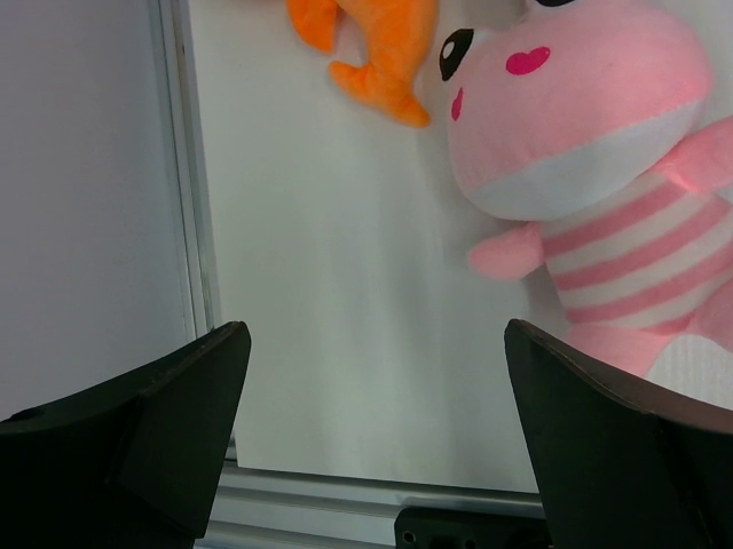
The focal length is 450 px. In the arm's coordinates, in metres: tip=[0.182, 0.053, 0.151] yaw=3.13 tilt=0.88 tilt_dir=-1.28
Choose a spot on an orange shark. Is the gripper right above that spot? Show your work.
Orange shark: at (397, 28)
Where the gripper would land: (452, 297)
Error right in the image ≈ -0.024 m
Error up in the image ≈ 0.153 m
Image right, in the arm's axes = (cos(yaw), sin(yaw)) = (cos(3.13), sin(3.13)) = (-1.000, 0.012)
Image up, in the arm's axes = (-sin(yaw), cos(yaw)) = (-0.012, -1.000)
Move = error right × image right + error up × image up = -0.024 × (-1.000, 0.012) + 0.153 × (-0.012, -1.000) = (0.022, -0.153) m
Target = tip + move = (0.182, 0.053) + (0.022, -0.153) = (0.204, -0.100) m
Length of the move = √(0.022² + (-0.153)²) = 0.155 m
Lined up (within 0.02 m)? 0.155 ≥ 0.02, so no
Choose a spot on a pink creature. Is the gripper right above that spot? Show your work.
Pink creature: at (578, 103)
Where the gripper would land: (452, 297)
Error right in the image ≈ 0.064 m
Error up in the image ≈ 0.083 m
Image right, in the arm's axes = (cos(yaw), sin(yaw)) = (cos(3.13), sin(3.13)) = (-1.000, 0.012)
Image up, in the arm's axes = (-sin(yaw), cos(yaw)) = (-0.012, -1.000)
Move = error right × image right + error up × image up = 0.064 × (-1.000, 0.012) + 0.083 × (-0.012, -1.000) = (-0.065, -0.082) m
Target = tip + move = (0.182, 0.053) + (-0.065, -0.082) = (0.117, -0.029) m
Length of the move = √((-0.065)² + (-0.082)²) = 0.105 m
Lined up (within 0.02 m)? 0.105 ≥ 0.02, so no
